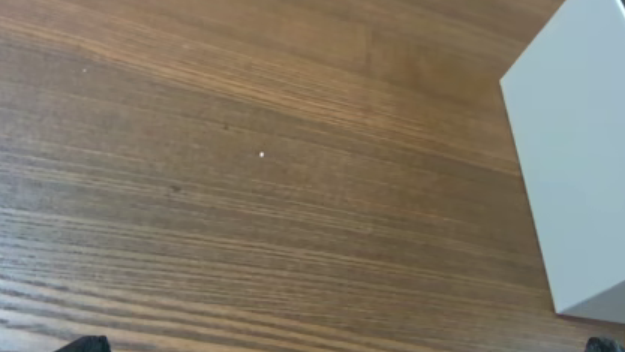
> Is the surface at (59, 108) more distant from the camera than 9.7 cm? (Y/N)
Y
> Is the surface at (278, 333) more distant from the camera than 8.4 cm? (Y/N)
Y
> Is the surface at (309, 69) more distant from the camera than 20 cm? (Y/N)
Y
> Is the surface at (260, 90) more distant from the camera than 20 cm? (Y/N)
Y
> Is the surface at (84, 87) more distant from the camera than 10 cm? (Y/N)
Y
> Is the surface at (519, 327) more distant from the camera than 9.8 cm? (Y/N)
Y
